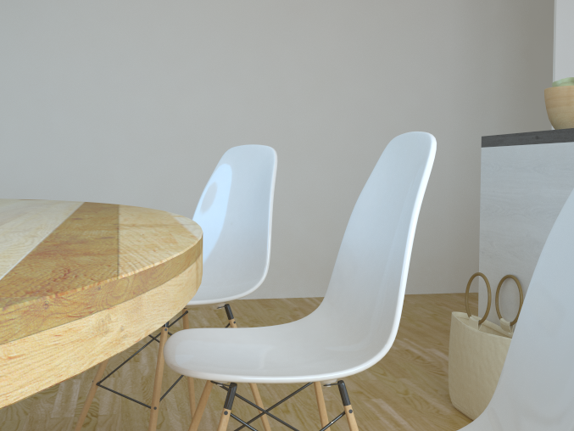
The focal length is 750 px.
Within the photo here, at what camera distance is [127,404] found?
2.64 m

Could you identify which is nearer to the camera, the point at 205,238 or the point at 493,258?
the point at 205,238

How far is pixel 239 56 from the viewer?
469 cm

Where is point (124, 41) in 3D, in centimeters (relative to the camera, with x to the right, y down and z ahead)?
(-99, -105, 454)

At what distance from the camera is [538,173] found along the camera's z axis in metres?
2.31

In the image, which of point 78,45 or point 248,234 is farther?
point 78,45

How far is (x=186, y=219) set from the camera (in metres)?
1.41

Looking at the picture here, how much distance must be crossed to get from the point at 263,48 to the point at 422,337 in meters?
2.10

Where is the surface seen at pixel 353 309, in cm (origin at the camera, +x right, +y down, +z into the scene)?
(14, 20, 158)

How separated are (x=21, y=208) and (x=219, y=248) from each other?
0.74 metres

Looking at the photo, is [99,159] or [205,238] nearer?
[205,238]

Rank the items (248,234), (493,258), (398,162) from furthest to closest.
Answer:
1. (493,258)
2. (248,234)
3. (398,162)

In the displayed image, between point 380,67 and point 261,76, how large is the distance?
2.62 feet

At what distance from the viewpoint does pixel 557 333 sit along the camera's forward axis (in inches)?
32.6

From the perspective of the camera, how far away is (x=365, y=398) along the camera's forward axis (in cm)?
273

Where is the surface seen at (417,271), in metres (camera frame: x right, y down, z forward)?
(0.88, 0.38, 5.04)

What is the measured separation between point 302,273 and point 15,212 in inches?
133

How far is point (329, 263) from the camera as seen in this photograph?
490 centimetres

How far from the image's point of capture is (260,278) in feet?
6.98

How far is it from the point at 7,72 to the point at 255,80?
148 centimetres

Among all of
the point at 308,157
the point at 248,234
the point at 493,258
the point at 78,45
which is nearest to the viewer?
the point at 248,234

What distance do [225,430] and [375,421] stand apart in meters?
1.25

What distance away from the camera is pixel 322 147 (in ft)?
15.9
